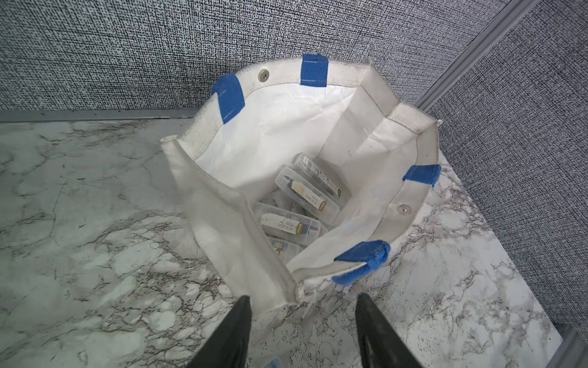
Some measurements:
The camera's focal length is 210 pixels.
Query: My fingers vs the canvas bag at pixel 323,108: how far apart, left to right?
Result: Right 37 millimetres.
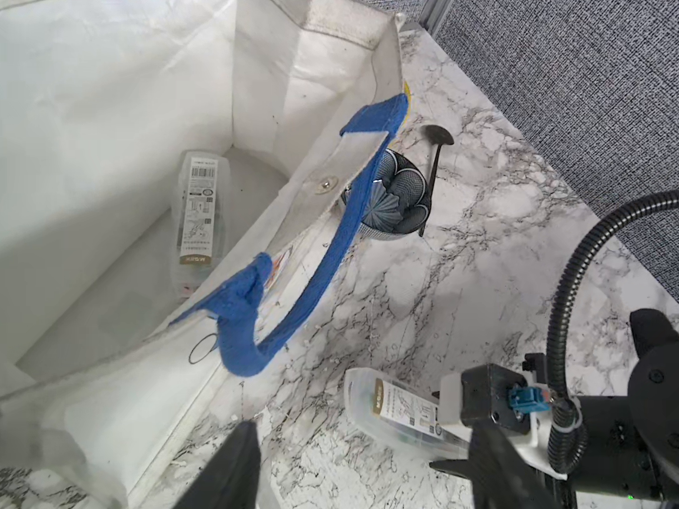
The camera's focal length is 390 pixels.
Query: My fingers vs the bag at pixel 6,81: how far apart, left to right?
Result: Left 209 millimetres.
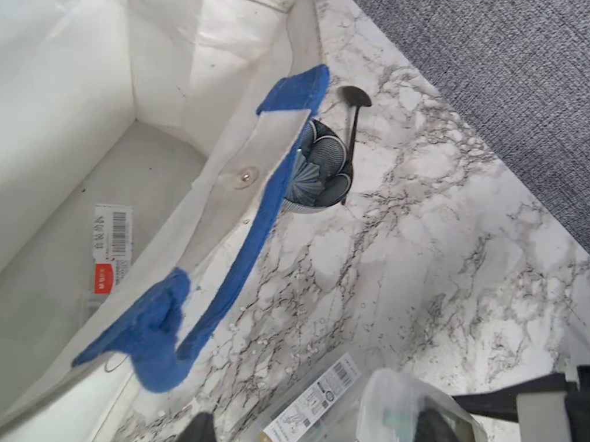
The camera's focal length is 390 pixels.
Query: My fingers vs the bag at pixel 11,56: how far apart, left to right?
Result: Left 194 millimetres.
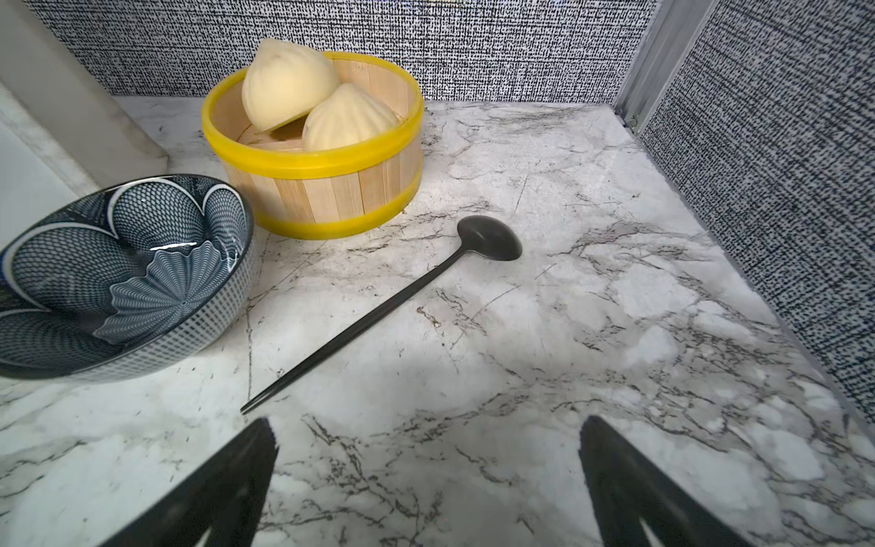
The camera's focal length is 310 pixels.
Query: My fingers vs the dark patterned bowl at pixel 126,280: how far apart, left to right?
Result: Left 180 millimetres.
